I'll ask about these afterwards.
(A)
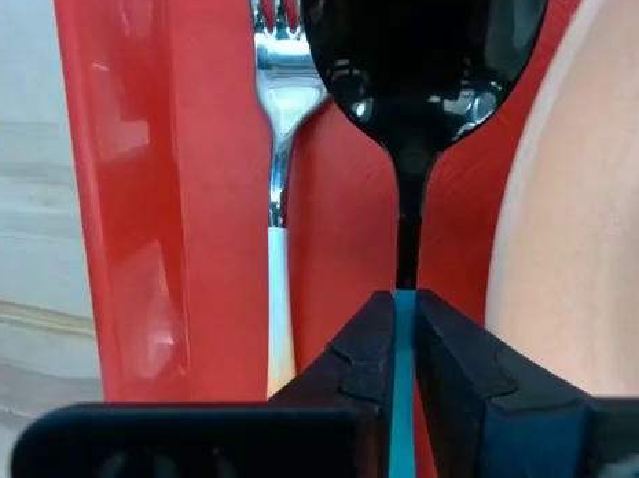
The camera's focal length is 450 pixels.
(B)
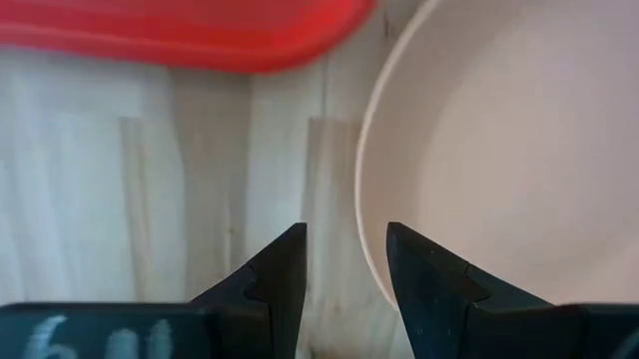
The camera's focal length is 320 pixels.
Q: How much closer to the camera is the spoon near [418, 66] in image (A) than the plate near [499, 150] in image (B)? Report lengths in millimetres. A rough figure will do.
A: 111
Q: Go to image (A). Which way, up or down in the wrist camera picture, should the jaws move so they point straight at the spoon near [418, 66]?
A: up
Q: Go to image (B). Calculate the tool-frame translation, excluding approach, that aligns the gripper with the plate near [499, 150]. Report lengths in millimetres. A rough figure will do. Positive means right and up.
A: [100, 6]
